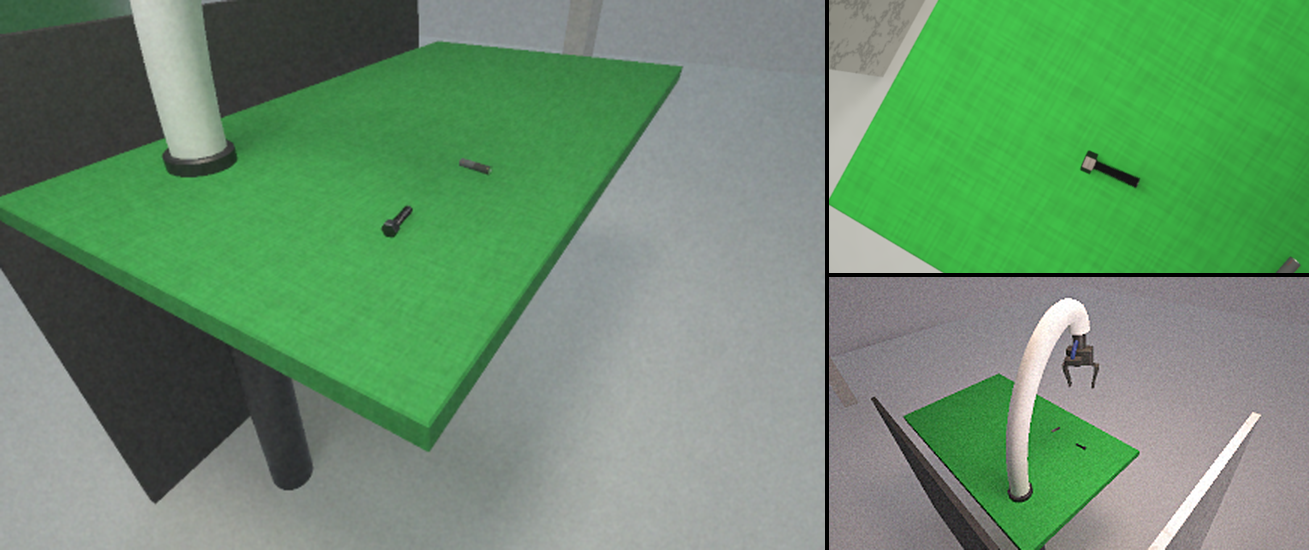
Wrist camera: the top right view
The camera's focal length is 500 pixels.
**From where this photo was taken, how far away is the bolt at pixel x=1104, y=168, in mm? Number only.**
406

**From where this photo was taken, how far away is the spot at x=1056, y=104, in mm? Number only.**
417

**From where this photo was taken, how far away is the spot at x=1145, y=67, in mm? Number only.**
409

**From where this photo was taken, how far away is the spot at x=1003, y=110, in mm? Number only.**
421

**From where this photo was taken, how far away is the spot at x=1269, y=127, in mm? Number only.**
403

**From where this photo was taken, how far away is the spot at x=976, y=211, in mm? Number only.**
427

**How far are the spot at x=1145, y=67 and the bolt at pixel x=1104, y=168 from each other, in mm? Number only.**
89

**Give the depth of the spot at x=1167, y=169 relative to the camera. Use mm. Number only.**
412

